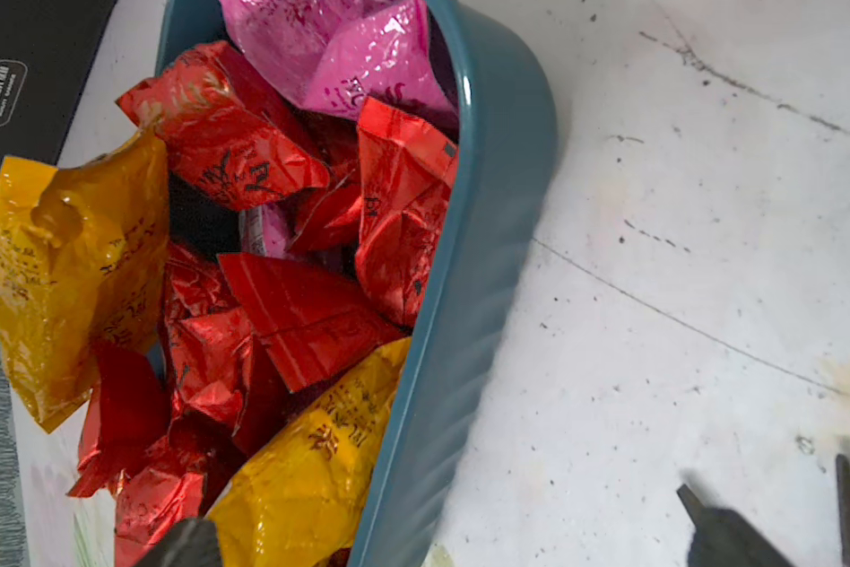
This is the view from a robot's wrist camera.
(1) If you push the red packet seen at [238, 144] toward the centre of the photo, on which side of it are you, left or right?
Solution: left
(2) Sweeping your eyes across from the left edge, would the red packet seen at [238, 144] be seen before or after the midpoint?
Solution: before
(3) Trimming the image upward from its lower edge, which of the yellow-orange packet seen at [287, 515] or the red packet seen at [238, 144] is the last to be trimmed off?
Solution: the red packet
